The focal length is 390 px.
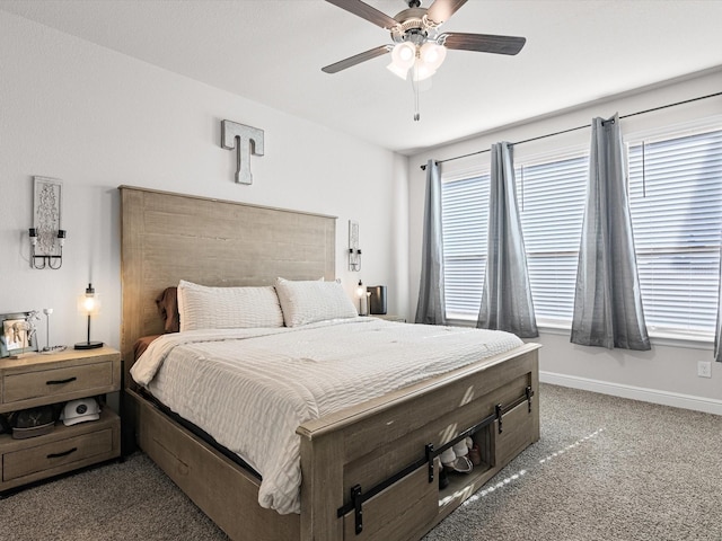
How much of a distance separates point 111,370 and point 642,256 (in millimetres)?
4067

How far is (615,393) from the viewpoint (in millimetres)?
3453

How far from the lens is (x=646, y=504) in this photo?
1.83 m

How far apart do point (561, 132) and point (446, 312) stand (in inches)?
88.0

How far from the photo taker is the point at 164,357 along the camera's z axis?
215cm

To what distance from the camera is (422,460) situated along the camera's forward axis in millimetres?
1641

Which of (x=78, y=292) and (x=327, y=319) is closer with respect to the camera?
(x=78, y=292)

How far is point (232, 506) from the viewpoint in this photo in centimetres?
151

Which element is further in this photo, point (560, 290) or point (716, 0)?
point (560, 290)

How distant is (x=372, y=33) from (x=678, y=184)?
2737 millimetres

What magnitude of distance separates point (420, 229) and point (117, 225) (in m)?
3.34

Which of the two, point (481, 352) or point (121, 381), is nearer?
point (481, 352)

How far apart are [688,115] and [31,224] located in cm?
479

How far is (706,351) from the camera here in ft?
10.1

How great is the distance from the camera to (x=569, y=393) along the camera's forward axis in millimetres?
3537

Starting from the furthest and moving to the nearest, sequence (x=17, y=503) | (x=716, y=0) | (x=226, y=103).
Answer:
(x=226, y=103) → (x=716, y=0) → (x=17, y=503)

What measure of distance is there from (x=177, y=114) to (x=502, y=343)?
2868mm

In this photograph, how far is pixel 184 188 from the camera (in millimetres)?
3051

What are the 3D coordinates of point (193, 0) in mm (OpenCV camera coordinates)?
(-942, -1519, 2211)

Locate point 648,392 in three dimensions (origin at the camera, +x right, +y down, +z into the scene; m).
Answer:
(2.41, 1.03, 3.30)

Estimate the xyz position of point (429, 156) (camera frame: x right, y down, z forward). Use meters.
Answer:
(0.85, -1.42, 4.88)

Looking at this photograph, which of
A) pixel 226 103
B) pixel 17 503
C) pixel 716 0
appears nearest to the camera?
pixel 17 503

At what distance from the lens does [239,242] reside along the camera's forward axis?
3277mm
